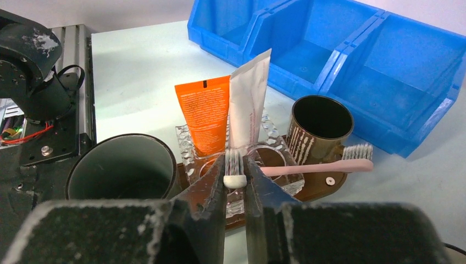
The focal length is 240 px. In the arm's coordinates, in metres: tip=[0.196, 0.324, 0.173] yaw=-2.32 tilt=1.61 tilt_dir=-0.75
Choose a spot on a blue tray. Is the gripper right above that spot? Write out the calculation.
Blue tray: pixel (336, 71)
Going straight down, the gripper lands at: (233, 242)
Error right in the picture ≈ 0.154 m
Error up in the picture ≈ 0.217 m
Picture right, in the arm's axes = (cos(yaw), sin(yaw)) = (cos(-2.32), sin(-2.32)) = (-0.681, -0.732)
Picture up, in the arm's axes = (-sin(yaw), cos(yaw)) = (0.732, -0.681)
Move = error right × picture right + error up × picture up = 0.154 × (-0.681, -0.732) + 0.217 × (0.732, -0.681) = (0.054, -0.261) m
New position = tip + move = (0.196, 0.324) + (0.054, -0.261) = (0.250, 0.063) m
Length of the move = √(0.054² + (-0.261)²) = 0.267 m
Lined up (within 0.02 m)? 0.267 ≥ 0.02, so no
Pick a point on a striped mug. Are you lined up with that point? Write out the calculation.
Striped mug: pixel (308, 137)
Going straight down, the gripper lands at: (233, 242)
Error right in the picture ≈ 0.077 m
Error up in the picture ≈ 0.072 m
Picture right, in the arm's axes = (cos(yaw), sin(yaw)) = (cos(-2.32), sin(-2.32)) = (-0.681, -0.732)
Picture up, in the arm's axes = (-sin(yaw), cos(yaw)) = (0.732, -0.681)
Move = error right × picture right + error up × picture up = 0.077 × (-0.681, -0.732) + 0.072 × (0.732, -0.681) = (0.000, -0.105) m
New position = tip + move = (0.196, 0.324) + (0.000, -0.105) = (0.196, 0.219) m
Length of the move = √(0.000² + (-0.105)²) = 0.105 m
Lined up (within 0.02 m)? 0.105 ≥ 0.02, so no
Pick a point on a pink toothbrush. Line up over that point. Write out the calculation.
Pink toothbrush: pixel (308, 168)
Going straight down, the gripper lands at: (233, 242)
Error right in the picture ≈ 0.059 m
Error up in the picture ≈ 0.015 m
Picture right, in the arm's axes = (cos(yaw), sin(yaw)) = (cos(-2.32), sin(-2.32)) = (-0.681, -0.732)
Picture up, in the arm's axes = (-sin(yaw), cos(yaw)) = (0.732, -0.681)
Move = error right × picture right + error up × picture up = 0.059 × (-0.681, -0.732) + 0.015 × (0.732, -0.681) = (-0.029, -0.053) m
New position = tip + move = (0.196, 0.324) + (-0.029, -0.053) = (0.167, 0.271) m
Length of the move = √((-0.029)² + (-0.053)²) = 0.060 m
Lined up to begin with (within 0.02 m)? 0.060 ≥ 0.02, so no
